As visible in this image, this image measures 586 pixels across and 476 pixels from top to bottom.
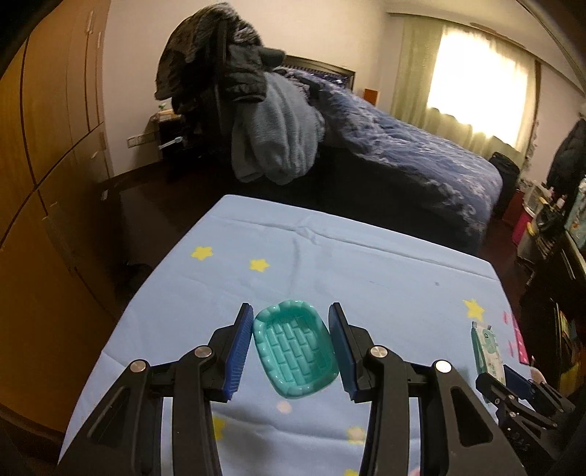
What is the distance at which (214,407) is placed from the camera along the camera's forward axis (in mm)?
147

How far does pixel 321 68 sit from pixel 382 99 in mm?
1299

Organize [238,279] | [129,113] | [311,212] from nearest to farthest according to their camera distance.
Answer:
1. [238,279]
2. [311,212]
3. [129,113]

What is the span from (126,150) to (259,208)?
1855mm

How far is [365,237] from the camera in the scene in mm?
346

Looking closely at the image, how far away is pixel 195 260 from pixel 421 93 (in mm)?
3553

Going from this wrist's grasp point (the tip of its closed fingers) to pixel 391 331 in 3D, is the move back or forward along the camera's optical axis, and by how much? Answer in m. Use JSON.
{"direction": "forward", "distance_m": 0.090}

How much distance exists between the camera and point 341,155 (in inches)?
28.84

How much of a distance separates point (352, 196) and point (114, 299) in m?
0.944

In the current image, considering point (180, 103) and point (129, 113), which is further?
point (129, 113)

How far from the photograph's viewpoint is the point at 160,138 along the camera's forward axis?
126.7 centimetres

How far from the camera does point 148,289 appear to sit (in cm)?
22.7

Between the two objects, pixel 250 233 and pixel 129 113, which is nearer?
pixel 250 233

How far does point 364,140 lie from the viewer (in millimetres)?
668

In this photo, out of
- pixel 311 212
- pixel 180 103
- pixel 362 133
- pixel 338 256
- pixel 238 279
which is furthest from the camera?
pixel 180 103

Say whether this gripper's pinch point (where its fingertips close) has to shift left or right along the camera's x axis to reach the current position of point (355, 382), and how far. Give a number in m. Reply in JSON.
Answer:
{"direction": "right", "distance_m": 0.022}

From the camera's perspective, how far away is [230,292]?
0.243 m

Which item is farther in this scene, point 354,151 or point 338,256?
point 354,151

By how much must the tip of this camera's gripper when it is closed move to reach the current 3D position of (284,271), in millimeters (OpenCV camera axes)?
(-5, -11, 145)

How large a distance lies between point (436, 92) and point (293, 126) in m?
3.073

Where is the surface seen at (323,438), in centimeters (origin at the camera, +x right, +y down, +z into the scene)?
(2.8, 15.3, 13.5)

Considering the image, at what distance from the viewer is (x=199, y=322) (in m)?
0.208

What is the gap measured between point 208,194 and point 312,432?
1.548 metres

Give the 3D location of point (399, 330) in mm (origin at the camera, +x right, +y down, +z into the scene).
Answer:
(126, 89, 222)

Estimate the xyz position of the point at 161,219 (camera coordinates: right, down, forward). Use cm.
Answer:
(-79.8, -20.2, 123.3)

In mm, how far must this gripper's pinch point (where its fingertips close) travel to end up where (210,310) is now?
125

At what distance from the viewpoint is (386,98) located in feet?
8.526
